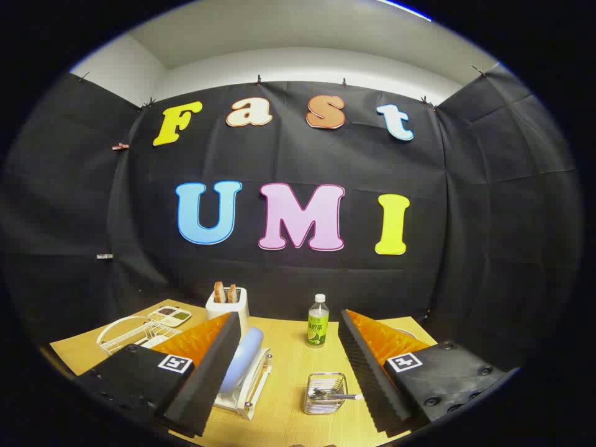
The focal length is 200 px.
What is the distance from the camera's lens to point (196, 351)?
73 millimetres

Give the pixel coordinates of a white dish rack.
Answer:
[251,391]

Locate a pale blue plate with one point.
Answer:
(243, 360)

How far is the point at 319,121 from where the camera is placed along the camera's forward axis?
837mm

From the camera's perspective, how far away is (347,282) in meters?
0.786

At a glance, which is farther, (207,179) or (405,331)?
(207,179)

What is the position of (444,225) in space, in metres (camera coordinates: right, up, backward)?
(0.744, 0.001, -0.841)

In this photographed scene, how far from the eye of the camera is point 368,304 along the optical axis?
31.02 inches

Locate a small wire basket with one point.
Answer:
[325,387]

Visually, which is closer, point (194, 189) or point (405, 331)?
point (405, 331)

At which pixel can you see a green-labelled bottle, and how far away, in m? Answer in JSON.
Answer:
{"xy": [318, 321], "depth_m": 0.501}

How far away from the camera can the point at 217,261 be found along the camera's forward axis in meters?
0.770

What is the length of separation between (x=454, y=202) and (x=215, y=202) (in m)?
1.135

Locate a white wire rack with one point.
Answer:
[130, 332]

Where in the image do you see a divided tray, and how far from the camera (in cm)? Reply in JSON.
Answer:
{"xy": [170, 315], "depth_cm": 58.5}

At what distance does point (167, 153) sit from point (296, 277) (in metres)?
0.895

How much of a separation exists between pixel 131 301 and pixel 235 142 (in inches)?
41.67

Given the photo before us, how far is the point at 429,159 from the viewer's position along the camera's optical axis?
85.1cm

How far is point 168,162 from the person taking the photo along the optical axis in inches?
30.80

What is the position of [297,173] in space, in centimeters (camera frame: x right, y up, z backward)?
(-0.1, 23.3, -80.4)

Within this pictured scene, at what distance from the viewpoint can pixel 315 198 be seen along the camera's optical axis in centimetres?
79.5

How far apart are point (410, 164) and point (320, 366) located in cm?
100.5

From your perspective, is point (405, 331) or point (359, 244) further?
point (359, 244)
